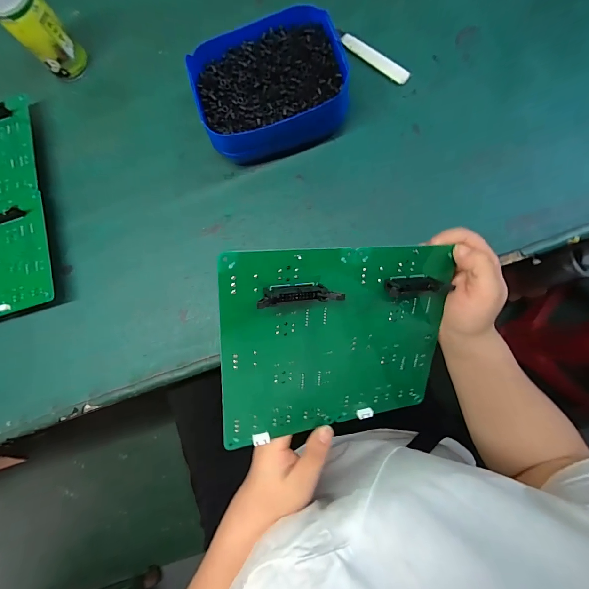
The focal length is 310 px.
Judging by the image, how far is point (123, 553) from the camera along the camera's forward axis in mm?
1171

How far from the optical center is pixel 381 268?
24.8 cm

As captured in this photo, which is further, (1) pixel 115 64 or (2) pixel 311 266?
(1) pixel 115 64

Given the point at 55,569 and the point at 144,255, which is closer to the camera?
the point at 144,255

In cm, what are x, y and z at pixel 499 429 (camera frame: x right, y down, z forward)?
(22.1, 14.5, 33.7)

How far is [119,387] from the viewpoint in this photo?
0.427 meters

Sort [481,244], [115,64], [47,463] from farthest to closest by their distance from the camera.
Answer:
[47,463]
[115,64]
[481,244]

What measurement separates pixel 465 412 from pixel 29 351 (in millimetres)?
582

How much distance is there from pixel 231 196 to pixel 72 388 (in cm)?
34.7

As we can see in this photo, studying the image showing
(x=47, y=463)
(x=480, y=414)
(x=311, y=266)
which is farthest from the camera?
(x=47, y=463)

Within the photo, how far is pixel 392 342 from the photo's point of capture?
0.283 meters

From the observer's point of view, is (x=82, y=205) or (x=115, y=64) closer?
(x=82, y=205)

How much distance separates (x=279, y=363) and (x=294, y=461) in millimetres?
99

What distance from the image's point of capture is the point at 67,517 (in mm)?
1127

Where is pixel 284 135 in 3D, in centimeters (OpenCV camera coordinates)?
(-1.3, -20.7, 40.6)

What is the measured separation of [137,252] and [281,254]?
324 mm

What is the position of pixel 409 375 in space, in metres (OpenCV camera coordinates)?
(0.111, 0.079, 0.303)

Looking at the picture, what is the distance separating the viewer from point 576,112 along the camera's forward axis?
41.6 centimetres

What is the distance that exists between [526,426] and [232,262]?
13.15 inches

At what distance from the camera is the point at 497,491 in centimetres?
22.3

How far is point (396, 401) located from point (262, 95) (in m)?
0.414

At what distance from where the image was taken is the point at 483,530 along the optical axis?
0.647 feet

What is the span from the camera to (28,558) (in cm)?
113.6
